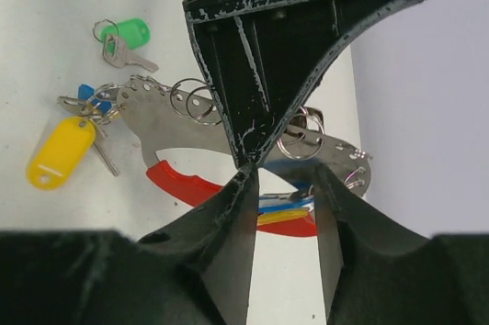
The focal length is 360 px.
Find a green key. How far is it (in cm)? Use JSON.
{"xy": [134, 31], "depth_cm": 29.7}
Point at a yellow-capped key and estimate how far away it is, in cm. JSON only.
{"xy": [73, 137], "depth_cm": 22.2}
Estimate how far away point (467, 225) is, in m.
0.618
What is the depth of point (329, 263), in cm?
9.5
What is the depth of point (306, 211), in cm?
19.6
